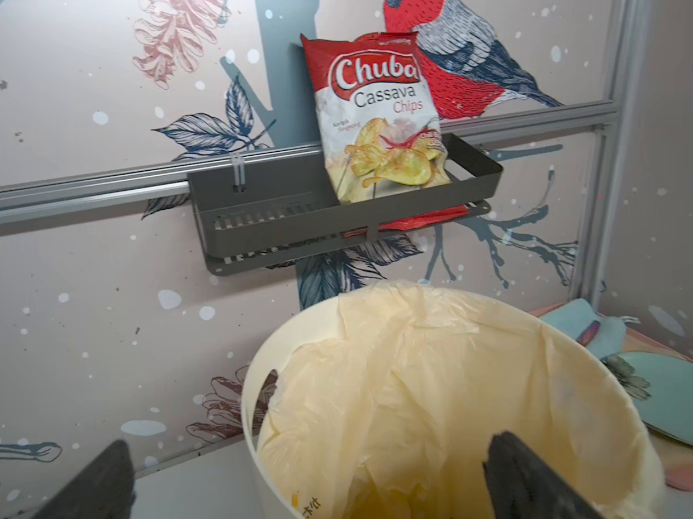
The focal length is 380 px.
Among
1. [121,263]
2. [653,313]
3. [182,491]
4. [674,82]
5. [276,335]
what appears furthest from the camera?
[653,313]

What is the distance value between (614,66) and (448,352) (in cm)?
67.6

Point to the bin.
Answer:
(264,498)

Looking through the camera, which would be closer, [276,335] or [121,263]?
[276,335]

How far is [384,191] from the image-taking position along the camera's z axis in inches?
18.39

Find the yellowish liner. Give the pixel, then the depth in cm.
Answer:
[407, 405], 43.4 cm

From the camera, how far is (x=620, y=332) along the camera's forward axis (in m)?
0.804

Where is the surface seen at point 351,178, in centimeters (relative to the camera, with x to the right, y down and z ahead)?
(0.3, -10.0, 49.0)

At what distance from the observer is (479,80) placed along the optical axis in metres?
0.662

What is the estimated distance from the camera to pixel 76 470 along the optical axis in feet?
1.787

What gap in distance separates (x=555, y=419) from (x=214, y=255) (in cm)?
33.3

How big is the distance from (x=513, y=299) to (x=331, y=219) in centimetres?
59.7

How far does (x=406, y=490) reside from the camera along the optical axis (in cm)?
47.0

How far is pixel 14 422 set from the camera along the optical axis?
0.485 meters

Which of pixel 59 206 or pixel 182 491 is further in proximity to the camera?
pixel 182 491

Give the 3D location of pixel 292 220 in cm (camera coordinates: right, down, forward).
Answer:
(-6.0, -4.1, 40.1)

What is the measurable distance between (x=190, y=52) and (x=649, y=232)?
86.8 cm

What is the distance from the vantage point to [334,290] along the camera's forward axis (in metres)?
0.670

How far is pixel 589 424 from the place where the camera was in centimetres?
28.2
